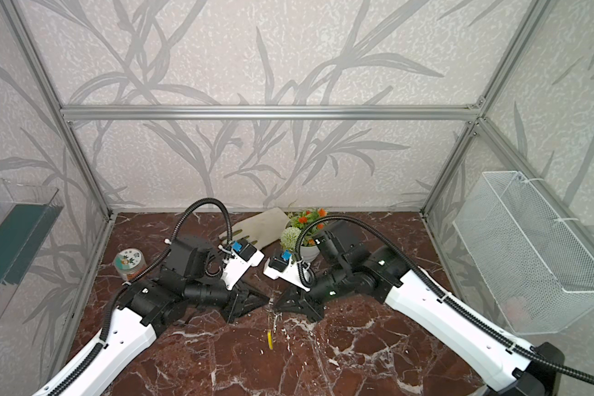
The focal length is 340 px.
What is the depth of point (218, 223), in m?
1.205
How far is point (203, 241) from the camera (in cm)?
58.6
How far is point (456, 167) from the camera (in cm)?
110.1
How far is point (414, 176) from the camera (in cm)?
118.0
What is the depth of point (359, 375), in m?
0.867
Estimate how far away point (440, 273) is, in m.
1.072
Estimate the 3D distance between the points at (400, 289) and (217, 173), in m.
0.814
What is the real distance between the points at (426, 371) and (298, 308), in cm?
45.4
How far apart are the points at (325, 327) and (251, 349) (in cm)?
21.9
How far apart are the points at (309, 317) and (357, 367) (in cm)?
35.0
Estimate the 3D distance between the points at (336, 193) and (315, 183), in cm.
9.9
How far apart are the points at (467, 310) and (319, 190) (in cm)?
81.2
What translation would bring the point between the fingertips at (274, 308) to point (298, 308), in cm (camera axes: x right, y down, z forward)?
4.7, -0.6, -2.4
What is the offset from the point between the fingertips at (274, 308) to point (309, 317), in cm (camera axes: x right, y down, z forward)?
6.2, 0.2, -6.9
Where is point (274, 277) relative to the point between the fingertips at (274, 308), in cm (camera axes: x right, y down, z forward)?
-0.4, -7.3, -6.9
